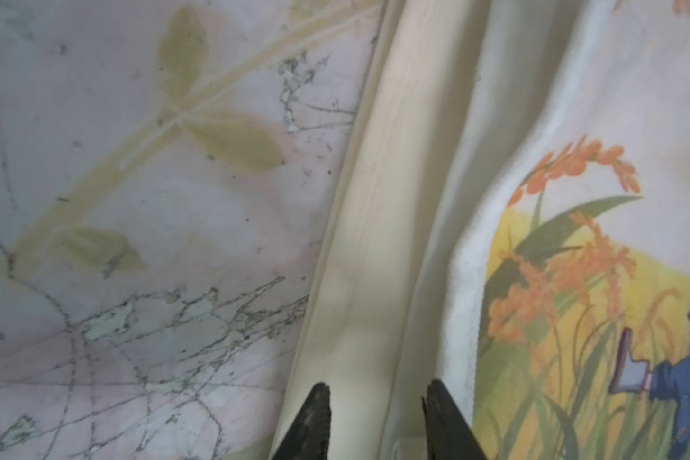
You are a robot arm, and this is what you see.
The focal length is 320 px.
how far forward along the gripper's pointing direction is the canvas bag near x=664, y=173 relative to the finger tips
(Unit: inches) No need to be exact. The forward offset of the canvas bag near x=664, y=173 from the gripper's fingertips along the gripper's axis is 3 inches.
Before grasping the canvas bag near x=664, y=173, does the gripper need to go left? no
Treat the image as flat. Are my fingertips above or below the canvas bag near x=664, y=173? The fingertips appear below the canvas bag near x=664, y=173 in the image.
